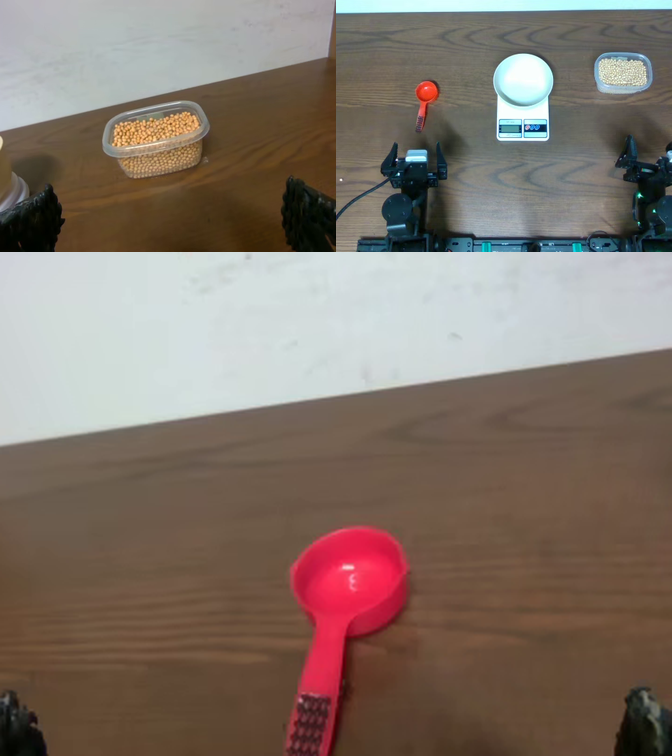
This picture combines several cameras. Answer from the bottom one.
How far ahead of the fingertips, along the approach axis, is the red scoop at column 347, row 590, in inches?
Approximately 9.0 in.
